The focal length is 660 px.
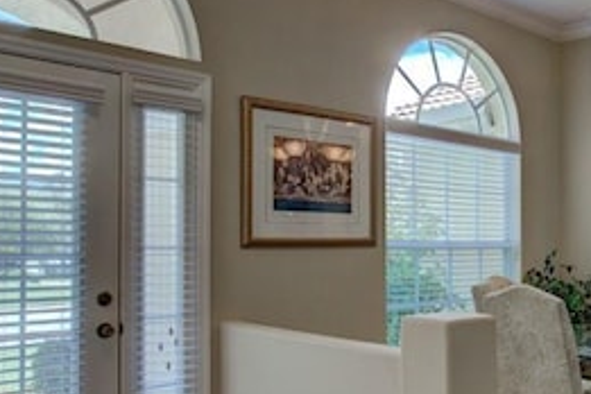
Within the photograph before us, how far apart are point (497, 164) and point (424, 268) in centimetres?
105

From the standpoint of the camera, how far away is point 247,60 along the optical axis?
142 inches

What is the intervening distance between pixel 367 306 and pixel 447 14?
6.67 feet

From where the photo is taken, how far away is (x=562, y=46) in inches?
200

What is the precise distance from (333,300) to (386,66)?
1459 mm

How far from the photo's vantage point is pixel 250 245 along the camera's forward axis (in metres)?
3.51

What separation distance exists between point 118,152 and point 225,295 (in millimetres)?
825

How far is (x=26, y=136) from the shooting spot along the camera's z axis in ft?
9.76

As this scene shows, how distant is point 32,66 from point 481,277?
305cm

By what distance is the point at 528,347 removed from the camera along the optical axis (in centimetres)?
268

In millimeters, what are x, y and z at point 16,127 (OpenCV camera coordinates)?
(-1036, -253, 2963)

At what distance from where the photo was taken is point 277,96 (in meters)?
3.68

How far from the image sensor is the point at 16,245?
9.57 ft

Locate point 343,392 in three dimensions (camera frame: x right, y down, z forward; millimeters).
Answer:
(190, 753, 2514)

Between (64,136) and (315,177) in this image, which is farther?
(315,177)

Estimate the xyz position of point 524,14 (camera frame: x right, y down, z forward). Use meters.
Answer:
(1.70, -1.35, 4.76)

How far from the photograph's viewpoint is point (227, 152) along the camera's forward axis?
3.49m

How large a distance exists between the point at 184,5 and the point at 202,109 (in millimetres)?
505

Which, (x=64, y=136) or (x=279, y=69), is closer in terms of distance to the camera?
(x=64, y=136)

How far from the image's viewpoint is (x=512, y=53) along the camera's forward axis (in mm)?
4809
